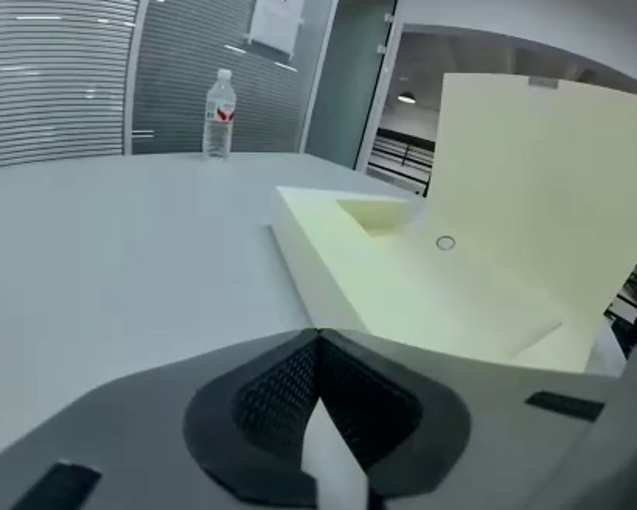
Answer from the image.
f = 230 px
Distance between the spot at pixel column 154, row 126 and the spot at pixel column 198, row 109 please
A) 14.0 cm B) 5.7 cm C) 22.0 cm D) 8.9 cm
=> C
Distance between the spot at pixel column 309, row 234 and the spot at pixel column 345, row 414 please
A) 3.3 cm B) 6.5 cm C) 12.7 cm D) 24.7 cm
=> C
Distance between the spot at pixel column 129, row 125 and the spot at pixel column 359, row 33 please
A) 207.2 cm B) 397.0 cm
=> A
